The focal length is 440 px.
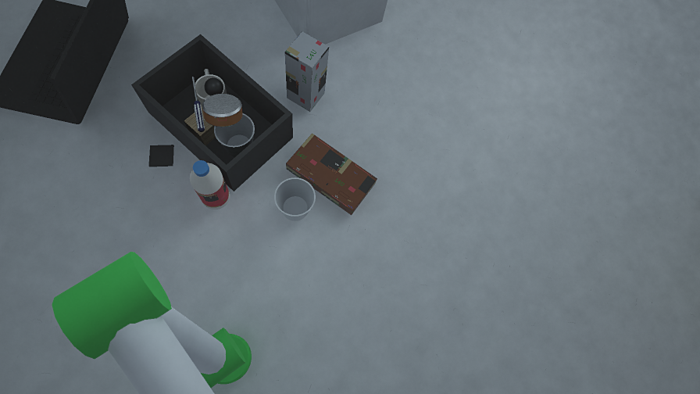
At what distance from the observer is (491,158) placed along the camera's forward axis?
1.156 metres

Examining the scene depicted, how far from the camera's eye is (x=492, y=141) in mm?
1173

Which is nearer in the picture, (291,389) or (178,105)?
(291,389)

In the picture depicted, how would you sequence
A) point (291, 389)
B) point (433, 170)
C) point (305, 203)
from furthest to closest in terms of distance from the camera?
point (433, 170) > point (305, 203) > point (291, 389)

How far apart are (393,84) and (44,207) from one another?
0.889m

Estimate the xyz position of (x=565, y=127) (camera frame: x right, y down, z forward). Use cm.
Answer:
(59.0, -19.0, 121.3)

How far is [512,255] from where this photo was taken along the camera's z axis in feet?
3.517

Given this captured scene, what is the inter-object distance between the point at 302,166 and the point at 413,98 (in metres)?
0.369

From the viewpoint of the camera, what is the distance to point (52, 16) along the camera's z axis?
1140 mm

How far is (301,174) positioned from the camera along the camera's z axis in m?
1.045

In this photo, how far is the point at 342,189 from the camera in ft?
3.422

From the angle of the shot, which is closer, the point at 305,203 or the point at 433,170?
the point at 305,203

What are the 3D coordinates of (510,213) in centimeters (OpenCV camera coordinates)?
(40.2, 4.2, 110.8)

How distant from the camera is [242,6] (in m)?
1.231

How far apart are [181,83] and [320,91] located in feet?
1.130

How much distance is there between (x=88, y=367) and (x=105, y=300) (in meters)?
0.612

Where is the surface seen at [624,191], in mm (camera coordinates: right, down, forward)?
(724, -15, 1166)

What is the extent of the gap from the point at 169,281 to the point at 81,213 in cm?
25.5

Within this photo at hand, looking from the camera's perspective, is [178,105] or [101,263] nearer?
[101,263]

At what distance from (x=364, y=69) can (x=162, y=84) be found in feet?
1.684

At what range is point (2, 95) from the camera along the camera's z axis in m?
1.054

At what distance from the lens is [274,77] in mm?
1165

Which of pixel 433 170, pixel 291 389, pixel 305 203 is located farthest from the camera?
pixel 433 170
